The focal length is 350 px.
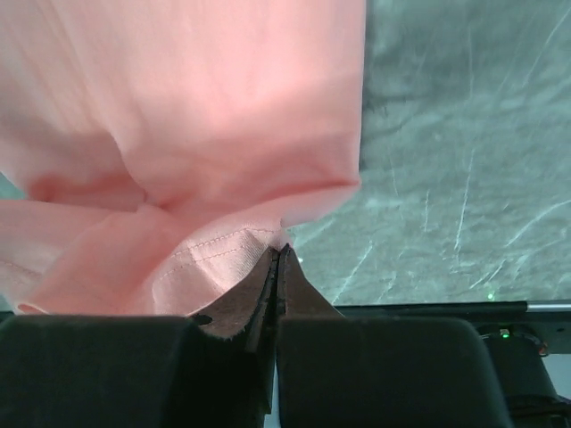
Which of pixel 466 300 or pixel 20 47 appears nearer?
pixel 20 47

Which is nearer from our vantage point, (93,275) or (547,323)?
(93,275)

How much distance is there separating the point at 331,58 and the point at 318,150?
0.045 meters

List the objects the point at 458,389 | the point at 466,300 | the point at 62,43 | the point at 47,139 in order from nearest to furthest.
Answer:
1. the point at 458,389
2. the point at 62,43
3. the point at 47,139
4. the point at 466,300

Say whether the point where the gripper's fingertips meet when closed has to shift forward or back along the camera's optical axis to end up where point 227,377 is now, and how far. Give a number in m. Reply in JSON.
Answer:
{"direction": "back", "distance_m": 0.096}

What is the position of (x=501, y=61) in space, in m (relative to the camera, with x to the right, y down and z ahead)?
(0.094, -0.068, 0.156)

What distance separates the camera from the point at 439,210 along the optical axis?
0.226 meters

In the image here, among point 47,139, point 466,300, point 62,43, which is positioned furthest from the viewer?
point 466,300

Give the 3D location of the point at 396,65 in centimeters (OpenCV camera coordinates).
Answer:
(4.8, -6.7, 16.0)

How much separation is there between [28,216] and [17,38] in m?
0.082

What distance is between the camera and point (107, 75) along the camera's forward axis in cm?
15.8

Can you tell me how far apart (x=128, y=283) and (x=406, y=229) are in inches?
6.86

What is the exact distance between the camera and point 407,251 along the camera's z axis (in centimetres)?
25.7

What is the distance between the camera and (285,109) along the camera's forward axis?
16.9 centimetres

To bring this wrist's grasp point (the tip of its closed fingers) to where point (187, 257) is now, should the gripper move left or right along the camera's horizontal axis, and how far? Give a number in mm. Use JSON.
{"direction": "left", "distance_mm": 39}

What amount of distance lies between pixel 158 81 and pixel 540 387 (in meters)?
0.343

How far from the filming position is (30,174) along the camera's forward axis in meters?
0.199

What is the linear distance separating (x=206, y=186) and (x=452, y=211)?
15.5cm

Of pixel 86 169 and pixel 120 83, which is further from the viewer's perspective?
pixel 86 169

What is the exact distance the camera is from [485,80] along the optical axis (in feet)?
0.534

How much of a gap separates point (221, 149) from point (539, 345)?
0.348 m

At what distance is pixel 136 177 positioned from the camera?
19.2 centimetres

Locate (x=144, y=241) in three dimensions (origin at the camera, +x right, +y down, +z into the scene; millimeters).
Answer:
(-75, 15, 176)

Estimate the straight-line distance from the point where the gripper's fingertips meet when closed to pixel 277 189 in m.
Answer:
0.057

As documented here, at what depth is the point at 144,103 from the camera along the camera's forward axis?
0.546 ft

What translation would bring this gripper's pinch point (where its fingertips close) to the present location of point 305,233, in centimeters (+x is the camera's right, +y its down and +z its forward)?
(1.5, -0.4, 10.0)

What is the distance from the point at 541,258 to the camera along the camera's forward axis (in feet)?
0.838
